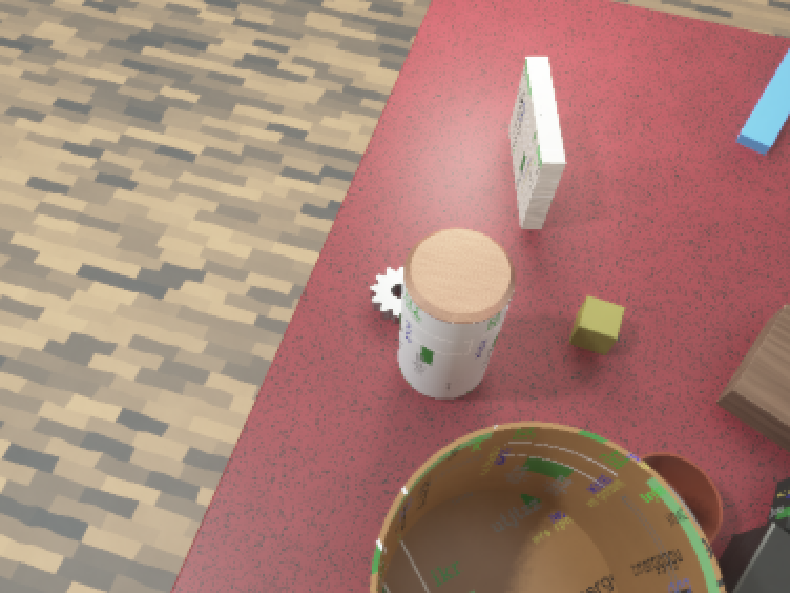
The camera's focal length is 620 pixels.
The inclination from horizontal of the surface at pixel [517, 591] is 0 deg.
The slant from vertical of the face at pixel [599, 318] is 89 deg.
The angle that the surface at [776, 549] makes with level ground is 1 deg.
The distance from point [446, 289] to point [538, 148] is 17.9 centimeters.
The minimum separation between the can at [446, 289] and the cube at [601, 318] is 6.6 centimeters.
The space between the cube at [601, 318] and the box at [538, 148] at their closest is 8.4 centimeters.
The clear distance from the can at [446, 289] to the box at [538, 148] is 10.9 centimeters.
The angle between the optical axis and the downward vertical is 31 deg.
